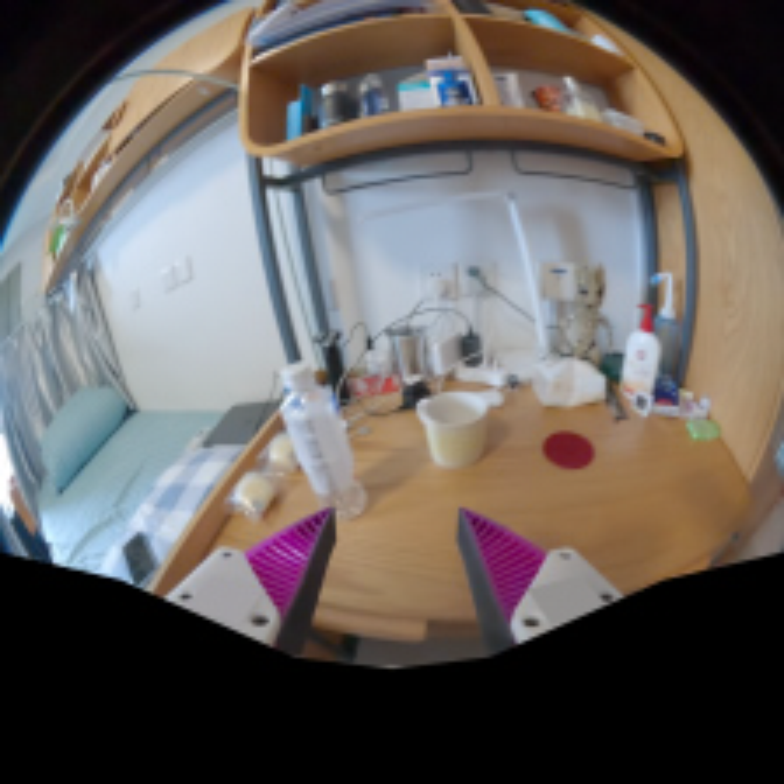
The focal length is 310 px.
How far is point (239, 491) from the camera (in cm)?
41.9
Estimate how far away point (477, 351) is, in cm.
69.7
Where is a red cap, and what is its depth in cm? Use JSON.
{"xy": [645, 323], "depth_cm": 45.8}
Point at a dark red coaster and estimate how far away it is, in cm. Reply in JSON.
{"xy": [568, 449], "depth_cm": 44.4}
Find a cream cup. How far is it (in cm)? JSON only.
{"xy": [456, 428], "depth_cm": 43.2}
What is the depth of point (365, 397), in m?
0.699
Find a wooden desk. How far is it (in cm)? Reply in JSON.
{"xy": [421, 519], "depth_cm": 38.7}
